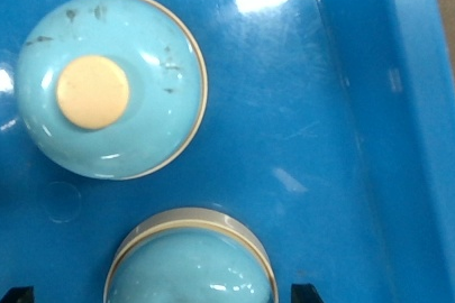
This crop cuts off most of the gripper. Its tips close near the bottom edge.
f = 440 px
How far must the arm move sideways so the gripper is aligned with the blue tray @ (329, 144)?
My estimate is 6.3 centimetres right.
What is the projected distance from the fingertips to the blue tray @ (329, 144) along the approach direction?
Approximately 0.6 centimetres.
